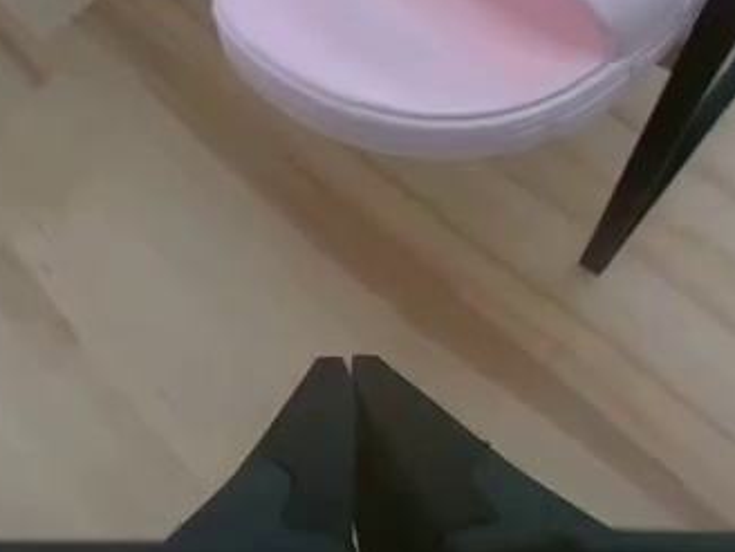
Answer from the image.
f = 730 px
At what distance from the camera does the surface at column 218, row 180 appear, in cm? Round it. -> 36 centimeters
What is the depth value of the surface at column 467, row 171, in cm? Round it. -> 36 centimeters
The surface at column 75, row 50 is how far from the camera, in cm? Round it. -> 40 centimeters
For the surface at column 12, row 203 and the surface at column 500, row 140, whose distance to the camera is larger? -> the surface at column 12, row 203
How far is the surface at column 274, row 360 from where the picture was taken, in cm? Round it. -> 33 centimeters
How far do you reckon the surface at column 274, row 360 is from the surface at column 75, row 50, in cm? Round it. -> 22 centimeters
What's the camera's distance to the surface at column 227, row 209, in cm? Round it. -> 36 centimeters
